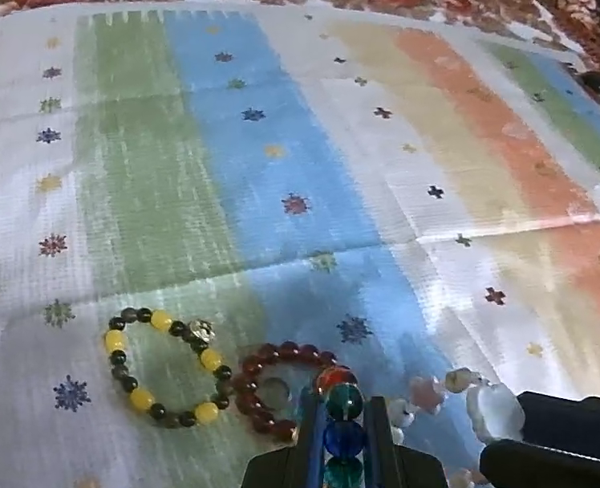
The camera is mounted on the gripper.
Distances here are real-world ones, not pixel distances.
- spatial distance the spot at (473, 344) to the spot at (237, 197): 22 cm.
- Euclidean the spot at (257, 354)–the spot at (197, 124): 23 cm.
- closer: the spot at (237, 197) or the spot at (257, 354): The spot at (257, 354).
